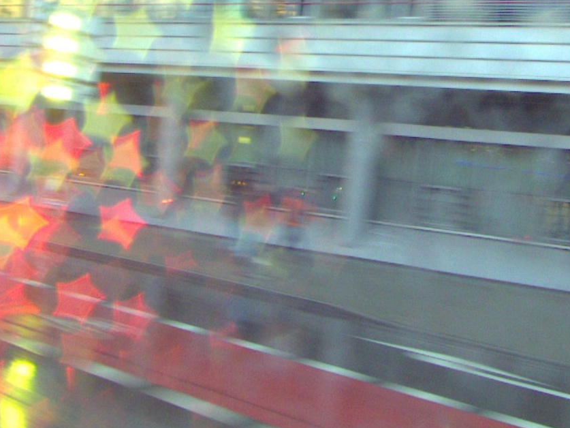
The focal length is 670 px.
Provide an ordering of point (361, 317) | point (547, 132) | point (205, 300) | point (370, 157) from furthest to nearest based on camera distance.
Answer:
point (205, 300), point (370, 157), point (547, 132), point (361, 317)

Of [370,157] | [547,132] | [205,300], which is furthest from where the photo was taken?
[205,300]

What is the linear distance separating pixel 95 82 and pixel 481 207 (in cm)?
1018

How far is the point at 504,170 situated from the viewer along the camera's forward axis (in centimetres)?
1600

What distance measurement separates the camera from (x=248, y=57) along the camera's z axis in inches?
703

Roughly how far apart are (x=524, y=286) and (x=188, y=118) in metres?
10.7

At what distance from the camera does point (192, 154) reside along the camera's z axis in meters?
20.5

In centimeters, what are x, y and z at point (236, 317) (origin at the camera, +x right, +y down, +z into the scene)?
(-95, 203, 1389)

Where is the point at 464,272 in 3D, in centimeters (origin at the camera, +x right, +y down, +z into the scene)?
(418, 131, 1522)

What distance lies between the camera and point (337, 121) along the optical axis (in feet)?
58.2

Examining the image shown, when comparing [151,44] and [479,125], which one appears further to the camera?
[151,44]

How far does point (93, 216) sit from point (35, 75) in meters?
5.22

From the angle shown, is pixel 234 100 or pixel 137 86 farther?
pixel 234 100

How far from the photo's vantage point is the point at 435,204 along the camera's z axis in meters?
16.8

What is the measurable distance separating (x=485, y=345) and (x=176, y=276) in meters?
5.78

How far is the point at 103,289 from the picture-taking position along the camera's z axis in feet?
57.9

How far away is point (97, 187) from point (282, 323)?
6.11 metres

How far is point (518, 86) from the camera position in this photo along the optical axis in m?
14.5

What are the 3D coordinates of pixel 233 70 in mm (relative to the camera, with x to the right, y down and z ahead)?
(-1336, -3683, 18179)

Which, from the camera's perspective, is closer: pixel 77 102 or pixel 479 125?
pixel 479 125

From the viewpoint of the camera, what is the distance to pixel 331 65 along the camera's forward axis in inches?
656

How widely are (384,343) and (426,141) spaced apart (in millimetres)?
5030

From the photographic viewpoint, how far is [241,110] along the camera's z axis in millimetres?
19294
